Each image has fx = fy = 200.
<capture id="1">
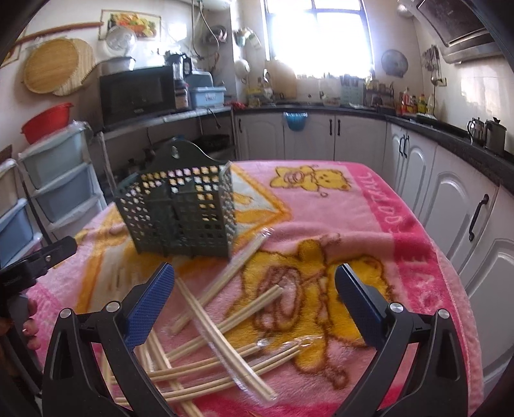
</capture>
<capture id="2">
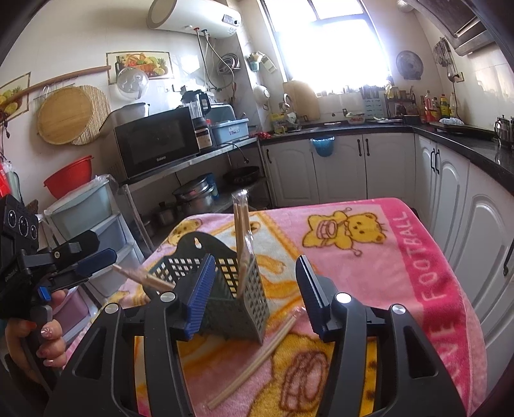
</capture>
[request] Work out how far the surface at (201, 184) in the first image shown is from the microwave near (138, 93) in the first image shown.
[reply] 30.8 inches
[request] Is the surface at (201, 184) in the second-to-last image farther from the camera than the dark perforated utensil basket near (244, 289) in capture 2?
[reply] yes
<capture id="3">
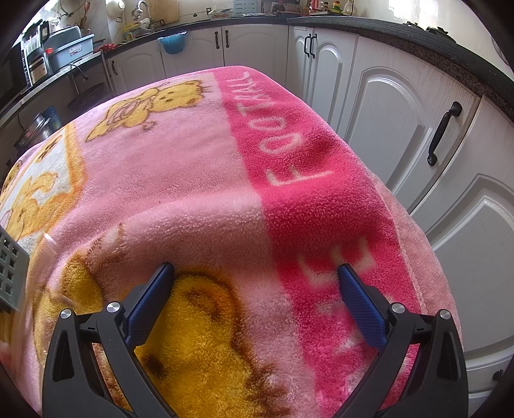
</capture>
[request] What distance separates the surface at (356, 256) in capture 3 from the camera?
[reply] 3.8 inches
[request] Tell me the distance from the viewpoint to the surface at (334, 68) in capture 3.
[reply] 19.9 inches
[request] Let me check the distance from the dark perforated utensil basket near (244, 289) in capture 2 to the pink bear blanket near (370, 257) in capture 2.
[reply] 11.0 inches
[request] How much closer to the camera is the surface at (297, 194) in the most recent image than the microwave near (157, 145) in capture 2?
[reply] 27.6 inches
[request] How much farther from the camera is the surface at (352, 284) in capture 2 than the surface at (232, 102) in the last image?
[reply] 3.6 inches
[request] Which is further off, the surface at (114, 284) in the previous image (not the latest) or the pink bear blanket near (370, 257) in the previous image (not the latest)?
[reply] the surface at (114, 284) in the previous image (not the latest)
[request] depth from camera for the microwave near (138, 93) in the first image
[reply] 26.5 inches
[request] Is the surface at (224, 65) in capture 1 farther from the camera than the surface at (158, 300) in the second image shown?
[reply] yes
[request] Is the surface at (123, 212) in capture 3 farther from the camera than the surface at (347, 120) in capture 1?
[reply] no
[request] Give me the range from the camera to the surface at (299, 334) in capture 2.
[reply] 9.6 inches
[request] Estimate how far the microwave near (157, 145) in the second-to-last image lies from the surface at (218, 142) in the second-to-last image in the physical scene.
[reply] 22.0 inches
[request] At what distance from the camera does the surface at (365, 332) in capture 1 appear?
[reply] 2.5 inches
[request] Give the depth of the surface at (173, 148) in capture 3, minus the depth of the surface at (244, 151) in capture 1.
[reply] -60.5 inches
